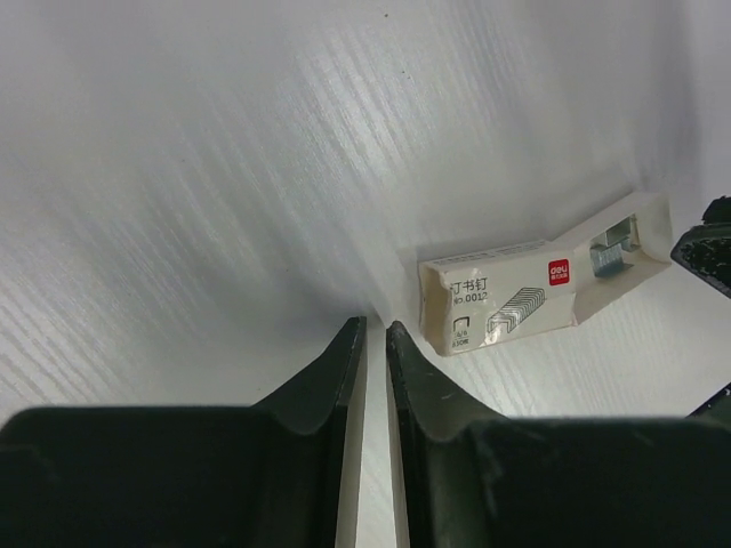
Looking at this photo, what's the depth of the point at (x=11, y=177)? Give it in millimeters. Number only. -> 108
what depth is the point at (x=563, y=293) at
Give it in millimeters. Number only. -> 156
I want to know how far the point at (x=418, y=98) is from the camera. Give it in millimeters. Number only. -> 136
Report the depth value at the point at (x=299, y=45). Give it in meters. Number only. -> 0.121
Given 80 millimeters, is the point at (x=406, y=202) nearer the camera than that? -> no
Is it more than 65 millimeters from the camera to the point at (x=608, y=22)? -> yes
